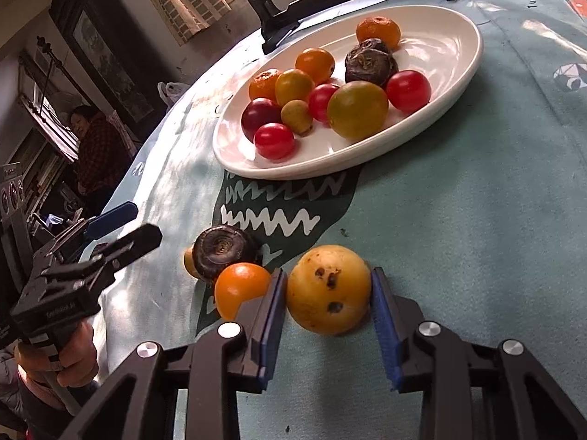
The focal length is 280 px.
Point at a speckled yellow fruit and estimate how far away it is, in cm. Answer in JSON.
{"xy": [327, 295], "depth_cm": 10.4}
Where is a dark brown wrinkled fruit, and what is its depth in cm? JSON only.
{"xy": [219, 248], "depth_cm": 16.7}
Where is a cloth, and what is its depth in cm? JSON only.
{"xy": [542, 217], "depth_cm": 10.7}
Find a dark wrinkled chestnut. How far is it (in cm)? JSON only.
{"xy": [376, 67], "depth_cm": 19.4}
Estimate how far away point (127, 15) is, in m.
1.046
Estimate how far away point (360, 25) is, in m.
0.245
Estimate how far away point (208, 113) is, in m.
0.398
